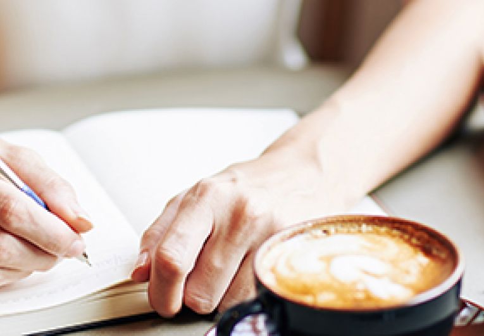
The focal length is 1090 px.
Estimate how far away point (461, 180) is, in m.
0.726
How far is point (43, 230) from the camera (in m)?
0.567
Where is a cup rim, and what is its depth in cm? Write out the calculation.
Pixel: (372, 220)
Endpoints: (259, 248), (464, 269)
Apparent size = √((464 − 259)² + (269 − 248)²) = 206 px
Actual size ≈ 9.4 cm
Depth = focal length × actual size ÷ apparent size = 1090 × 9.4 ÷ 206 = 49.7 cm
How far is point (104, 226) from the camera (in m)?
0.635
